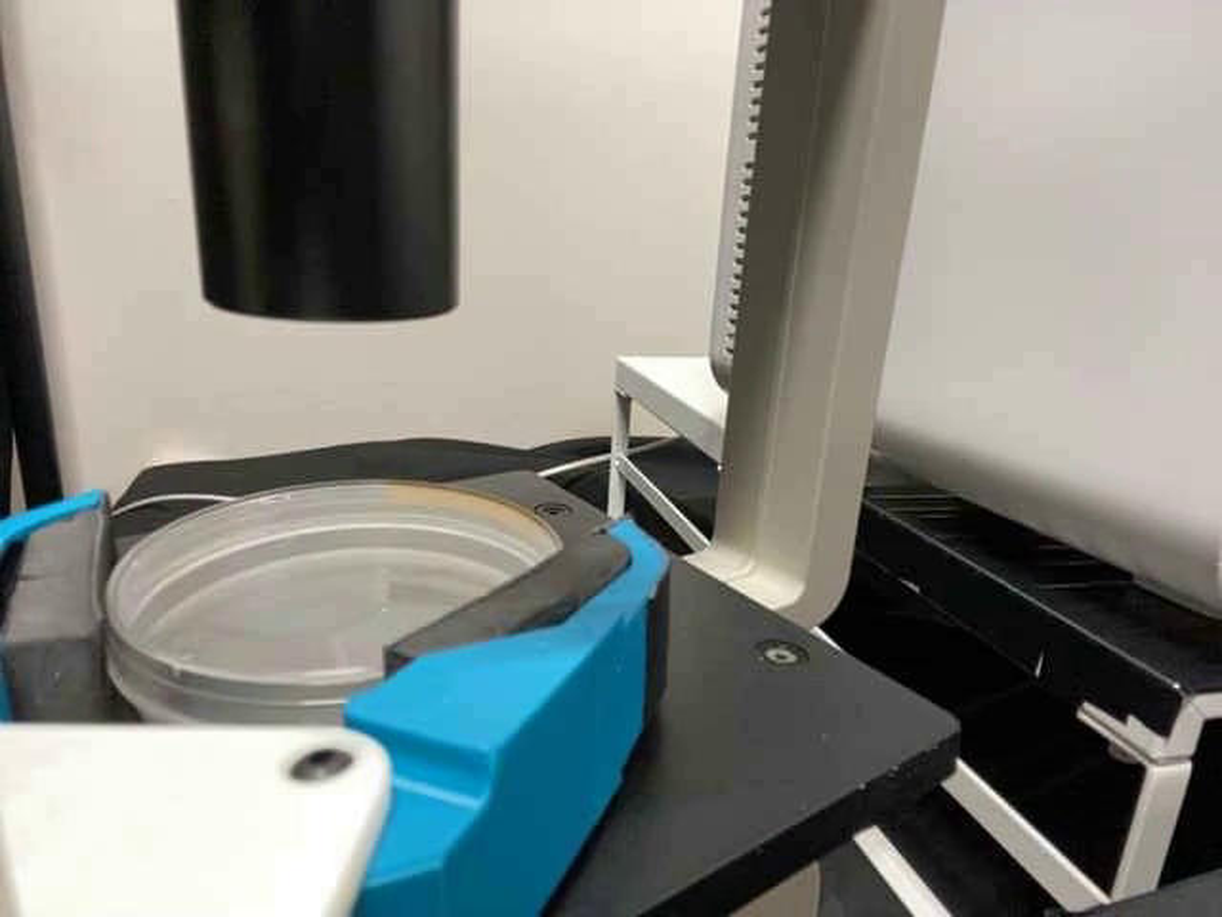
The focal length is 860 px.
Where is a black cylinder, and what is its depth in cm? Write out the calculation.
Position in the image: (327, 172)
Endpoints: (191, 161), (457, 161)
Apparent span = 457 − 191 = 266 px
Real span ≈ 4.3 cm
Depth = focal length × real span / apparent span = 860 × 4.3 / 266 = 13.9 cm
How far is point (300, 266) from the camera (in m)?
0.141
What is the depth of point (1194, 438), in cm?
25.3
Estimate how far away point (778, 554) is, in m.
0.259
